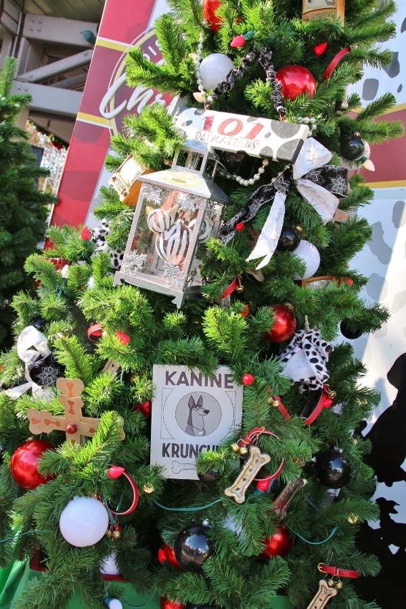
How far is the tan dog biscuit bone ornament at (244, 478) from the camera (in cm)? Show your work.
Opposite edges: (259, 449), (229, 497)
Physical size ≈ 12.4 cm
Apparent size = √((259 - 229)² + (497 - 449)²) = 57 px
Focal length ≈ 440 px
Distance from the camera = focal length × physical size / apparent size = 440 × 12.4 / 57 = 95.7 cm
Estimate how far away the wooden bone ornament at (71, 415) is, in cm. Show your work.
Opposite edges: (28, 419), (100, 420)
Physical size ≈ 16.5 cm
Apparent size = √((100 - 28)² + (420 - 419)²) = 72 px
Distance from the camera = focal length × physical size / apparent size = 440 × 16.5 / 72 = 100.8 cm
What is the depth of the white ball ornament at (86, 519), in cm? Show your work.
Opposite edges: (84, 496), (84, 547)
Physical size ≈ 10.2 cm
Apparent size = 547 - 496 = 51 px
Distance from the camera = focal length × physical size / apparent size = 440 × 10.2 / 51 = 88.0 cm
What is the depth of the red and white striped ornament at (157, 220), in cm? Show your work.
Opposite edges: (159, 208), (159, 233)
Physical size ≈ 6.2 cm
Apparent size = 233 - 208 = 25 px
Distance from the camera = focal length × physical size / apparent size = 440 × 6.2 / 25 = 109.1 cm
